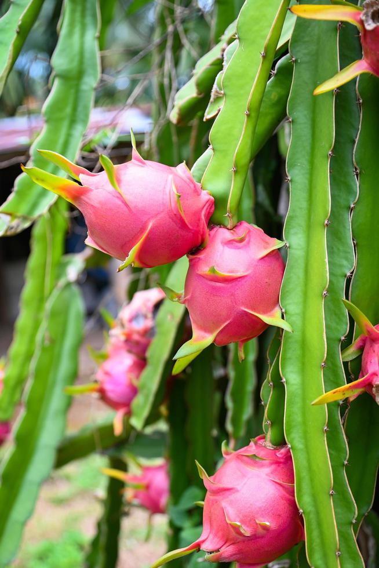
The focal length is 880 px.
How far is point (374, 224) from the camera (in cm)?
81.1
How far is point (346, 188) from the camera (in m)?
0.82
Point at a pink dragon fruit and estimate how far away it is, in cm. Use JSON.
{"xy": [134, 207], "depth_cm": 70.7}
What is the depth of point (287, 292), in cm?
75.9
